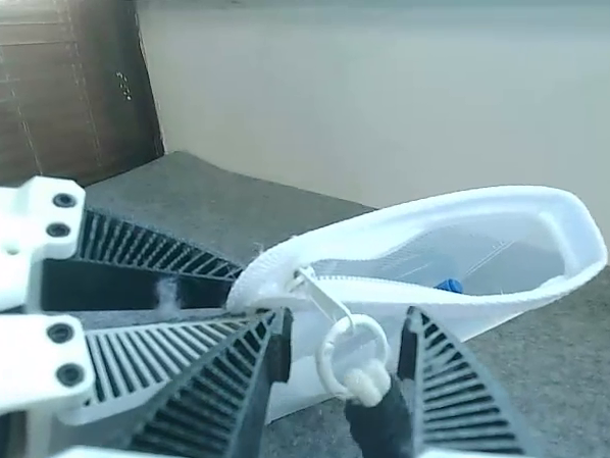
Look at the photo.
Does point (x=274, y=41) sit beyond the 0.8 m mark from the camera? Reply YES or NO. NO
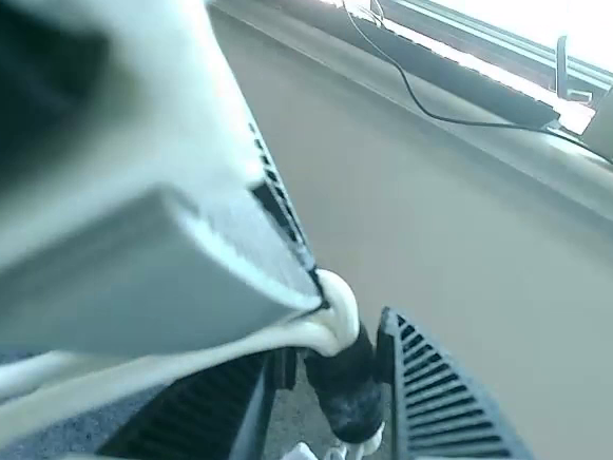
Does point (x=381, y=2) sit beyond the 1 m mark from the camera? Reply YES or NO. NO
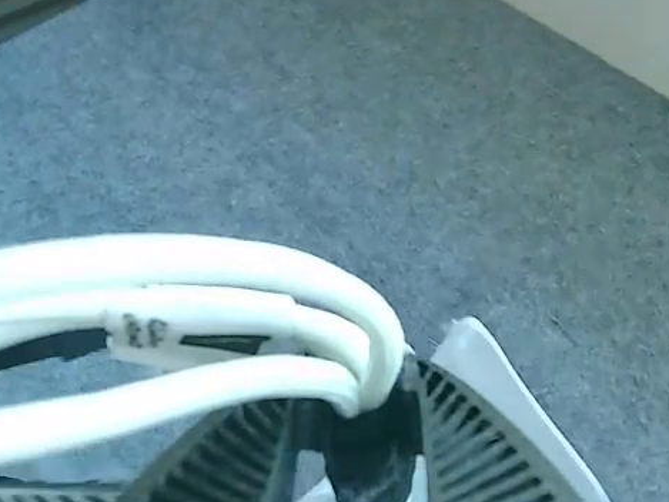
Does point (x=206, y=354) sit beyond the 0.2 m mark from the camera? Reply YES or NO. NO
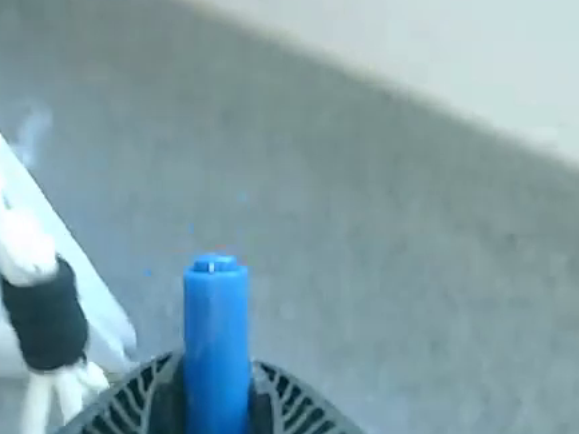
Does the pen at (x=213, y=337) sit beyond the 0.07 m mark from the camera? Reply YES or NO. YES
